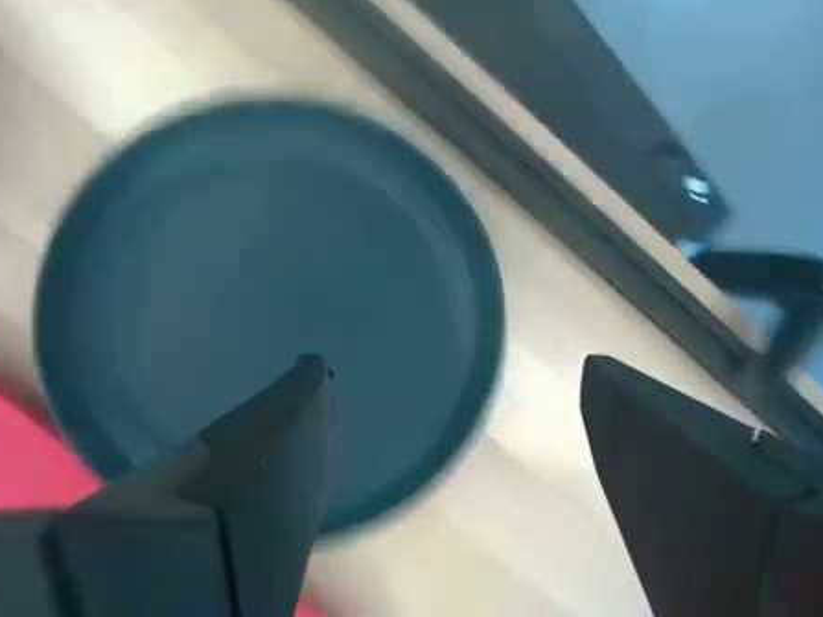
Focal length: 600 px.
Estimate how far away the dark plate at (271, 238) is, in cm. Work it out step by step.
Actual size ≈ 20.3 cm
Edges: (48, 251), (499, 361)
Apparent size = √((499 − 48)² + (361 − 251)²) = 464 px
Depth = focal length × actual size ÷ apparent size = 600 × 20.3 ÷ 464 = 26.2 cm
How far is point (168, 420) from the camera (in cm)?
27.6
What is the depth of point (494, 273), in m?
0.270
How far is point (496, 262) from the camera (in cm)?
27.1
